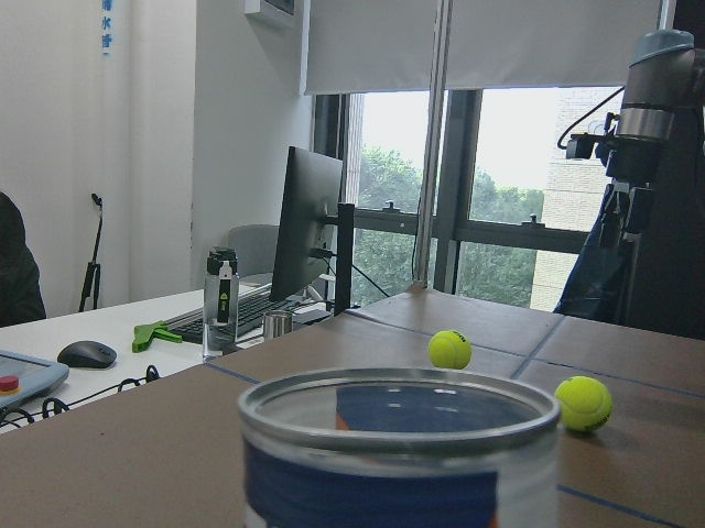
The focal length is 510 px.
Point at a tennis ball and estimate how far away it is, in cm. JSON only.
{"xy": [584, 396], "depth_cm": 62.3}
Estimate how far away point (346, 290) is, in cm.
127.5
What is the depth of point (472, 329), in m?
1.069
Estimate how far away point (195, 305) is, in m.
1.468
